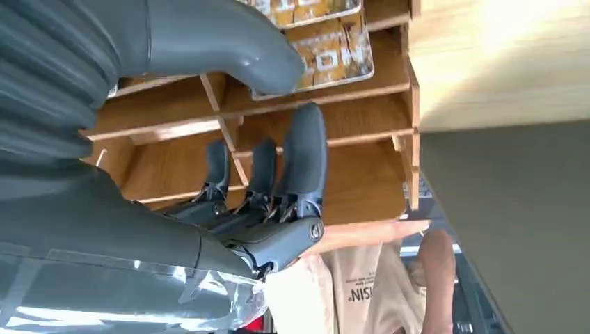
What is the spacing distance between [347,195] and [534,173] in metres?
0.18

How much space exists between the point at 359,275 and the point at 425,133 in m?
0.37

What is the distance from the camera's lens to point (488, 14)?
241 mm

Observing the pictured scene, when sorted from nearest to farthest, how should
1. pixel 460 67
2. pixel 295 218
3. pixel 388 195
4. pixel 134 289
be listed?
pixel 134 289 → pixel 295 218 → pixel 388 195 → pixel 460 67

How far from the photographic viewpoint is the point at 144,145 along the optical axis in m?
0.24

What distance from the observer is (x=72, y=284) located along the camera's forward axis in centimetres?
6.2

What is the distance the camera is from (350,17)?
0.14m

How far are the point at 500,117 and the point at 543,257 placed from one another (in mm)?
200

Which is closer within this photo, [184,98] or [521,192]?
[184,98]

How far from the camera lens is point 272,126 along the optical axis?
183mm

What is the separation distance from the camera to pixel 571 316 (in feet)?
0.51

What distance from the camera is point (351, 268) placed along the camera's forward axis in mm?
615

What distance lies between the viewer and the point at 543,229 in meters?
0.21

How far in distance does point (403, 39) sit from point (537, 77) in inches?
8.86

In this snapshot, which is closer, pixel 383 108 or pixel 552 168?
pixel 383 108

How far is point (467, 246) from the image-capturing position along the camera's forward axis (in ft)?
0.67

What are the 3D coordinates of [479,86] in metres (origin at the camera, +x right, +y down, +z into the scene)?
(0.185, -0.083, 0.300)

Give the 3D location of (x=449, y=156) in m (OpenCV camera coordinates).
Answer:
(0.159, -0.013, 0.308)

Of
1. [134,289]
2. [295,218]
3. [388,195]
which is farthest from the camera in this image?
[388,195]

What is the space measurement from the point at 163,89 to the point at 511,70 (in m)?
0.31

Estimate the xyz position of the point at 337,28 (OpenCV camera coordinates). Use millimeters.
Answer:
(19, -64, 137)

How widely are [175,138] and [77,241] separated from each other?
0.18 meters

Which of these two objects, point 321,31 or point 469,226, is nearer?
point 321,31
